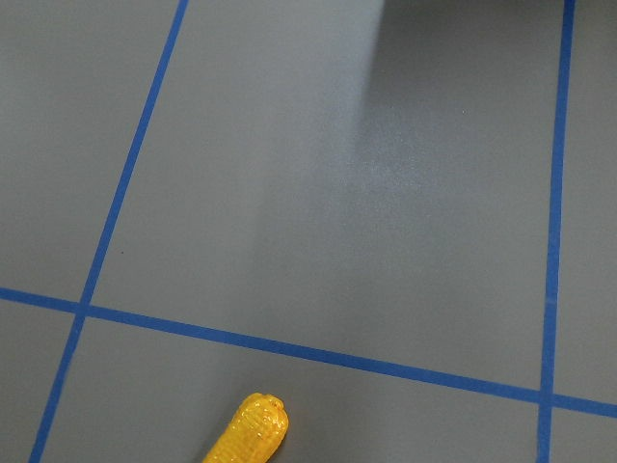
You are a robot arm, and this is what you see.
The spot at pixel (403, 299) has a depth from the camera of 385 mm.
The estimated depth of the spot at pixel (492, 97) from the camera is 426 mm.
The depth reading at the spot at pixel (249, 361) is 381 mm.
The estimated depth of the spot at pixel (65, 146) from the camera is 449 mm.
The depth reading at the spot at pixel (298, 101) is 442 mm.
